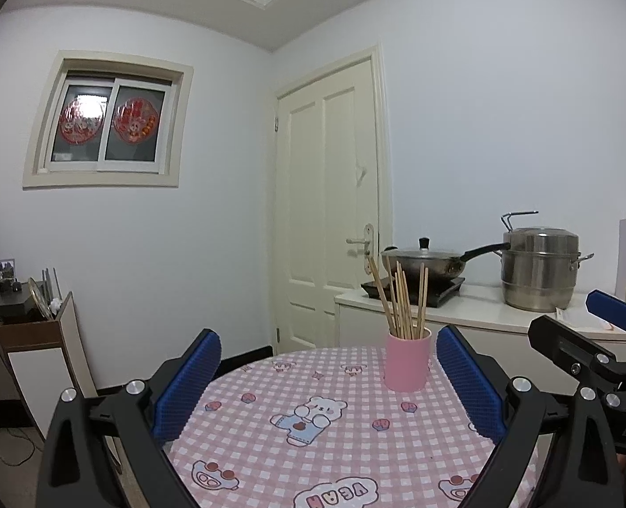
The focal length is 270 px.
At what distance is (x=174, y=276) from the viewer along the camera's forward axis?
1501mm

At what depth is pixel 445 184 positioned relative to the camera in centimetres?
105.8

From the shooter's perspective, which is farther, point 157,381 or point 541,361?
point 541,361

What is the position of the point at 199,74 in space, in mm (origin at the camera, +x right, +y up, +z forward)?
(-792, 1213, 1458)

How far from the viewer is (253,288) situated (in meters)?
1.908

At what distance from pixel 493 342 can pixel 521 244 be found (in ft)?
0.970

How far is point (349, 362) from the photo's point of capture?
0.558 metres

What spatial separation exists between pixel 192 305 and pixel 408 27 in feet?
6.844

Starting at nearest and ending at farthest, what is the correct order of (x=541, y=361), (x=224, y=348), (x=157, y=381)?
(x=157, y=381), (x=541, y=361), (x=224, y=348)

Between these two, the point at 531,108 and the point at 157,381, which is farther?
the point at 531,108

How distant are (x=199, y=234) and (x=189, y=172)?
0.398 meters

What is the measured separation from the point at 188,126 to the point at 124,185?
1.808 feet

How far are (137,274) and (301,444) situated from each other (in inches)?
56.24

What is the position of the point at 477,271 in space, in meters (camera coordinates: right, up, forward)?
(0.681, -0.072, 0.993)

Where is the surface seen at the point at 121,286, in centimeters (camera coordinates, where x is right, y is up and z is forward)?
(-107.7, -18.5, 126.2)

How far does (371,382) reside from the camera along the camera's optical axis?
46.8cm

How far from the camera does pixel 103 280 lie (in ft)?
3.868

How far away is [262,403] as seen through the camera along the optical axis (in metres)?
0.405

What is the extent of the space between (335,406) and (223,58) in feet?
7.062

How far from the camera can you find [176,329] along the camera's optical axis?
4.926 ft

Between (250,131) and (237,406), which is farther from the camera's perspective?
(250,131)

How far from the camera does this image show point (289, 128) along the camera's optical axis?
1738mm

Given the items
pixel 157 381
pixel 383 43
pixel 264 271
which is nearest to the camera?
pixel 157 381
